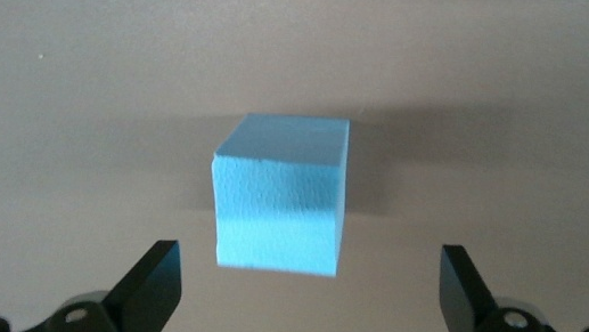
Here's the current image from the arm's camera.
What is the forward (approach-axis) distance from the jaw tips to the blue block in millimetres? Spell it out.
Forty-five millimetres.
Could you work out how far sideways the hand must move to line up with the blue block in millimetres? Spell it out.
Seventeen millimetres left.
